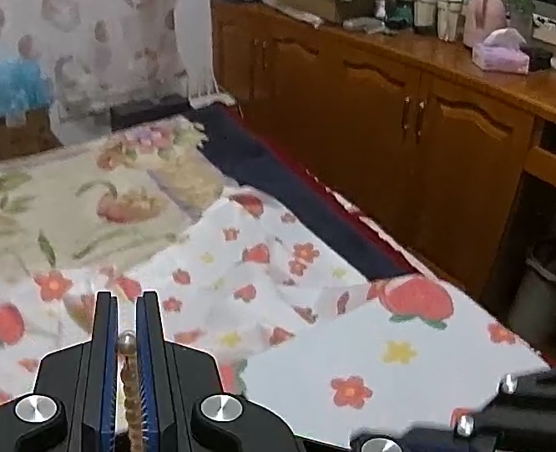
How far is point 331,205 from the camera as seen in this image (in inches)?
45.75

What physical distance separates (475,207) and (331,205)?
1.752ft

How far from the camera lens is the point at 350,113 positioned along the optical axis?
171.3 centimetres

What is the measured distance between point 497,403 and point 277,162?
1.126 meters

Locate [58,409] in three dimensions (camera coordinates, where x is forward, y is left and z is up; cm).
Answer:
(7.5, 3.4, -3.1)

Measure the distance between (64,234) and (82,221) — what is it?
52 mm

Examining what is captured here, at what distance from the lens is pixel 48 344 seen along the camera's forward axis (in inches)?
28.51

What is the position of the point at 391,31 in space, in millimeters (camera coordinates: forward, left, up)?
(1668, -425, 646)

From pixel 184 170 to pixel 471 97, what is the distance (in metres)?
0.813

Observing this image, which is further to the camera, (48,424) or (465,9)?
(465,9)

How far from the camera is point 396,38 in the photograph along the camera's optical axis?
5.227 feet

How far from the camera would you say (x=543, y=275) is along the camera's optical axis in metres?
1.463

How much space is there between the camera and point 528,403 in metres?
0.189

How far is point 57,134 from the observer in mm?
1953

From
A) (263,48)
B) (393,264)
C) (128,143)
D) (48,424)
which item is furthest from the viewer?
(263,48)

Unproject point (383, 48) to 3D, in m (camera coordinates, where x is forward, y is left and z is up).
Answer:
(1.514, -0.351, 0.531)

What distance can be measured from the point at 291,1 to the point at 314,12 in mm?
127

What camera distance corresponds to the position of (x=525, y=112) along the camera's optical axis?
1207 mm

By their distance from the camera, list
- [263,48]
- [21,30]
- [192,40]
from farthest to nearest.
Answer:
[192,40] → [263,48] → [21,30]

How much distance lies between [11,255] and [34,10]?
4.056 feet

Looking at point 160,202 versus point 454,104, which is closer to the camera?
point 160,202

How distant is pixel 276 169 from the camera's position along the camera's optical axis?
126.7 cm

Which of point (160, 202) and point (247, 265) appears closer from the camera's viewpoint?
point (247, 265)
